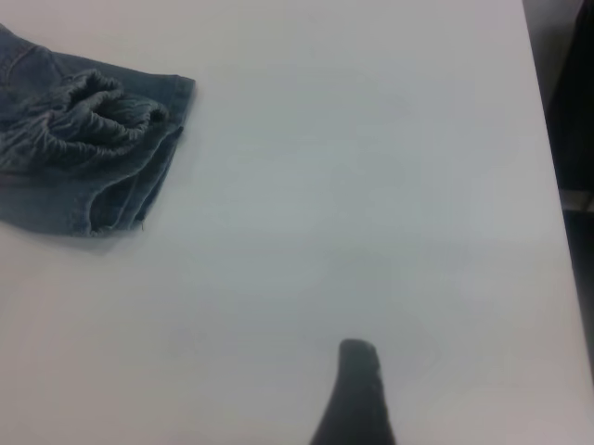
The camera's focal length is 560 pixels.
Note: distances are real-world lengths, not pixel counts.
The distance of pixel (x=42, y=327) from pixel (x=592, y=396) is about 403 millimeters.
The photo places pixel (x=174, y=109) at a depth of 541 millimeters.
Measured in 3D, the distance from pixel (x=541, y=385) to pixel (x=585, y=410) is 31 millimeters.
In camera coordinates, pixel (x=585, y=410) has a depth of 390 millimeters.
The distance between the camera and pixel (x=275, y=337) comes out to 425 millimeters.
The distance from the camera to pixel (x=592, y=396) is 395 millimeters.
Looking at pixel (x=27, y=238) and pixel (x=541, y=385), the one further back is pixel (x=27, y=238).
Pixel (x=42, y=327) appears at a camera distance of 435 millimeters.
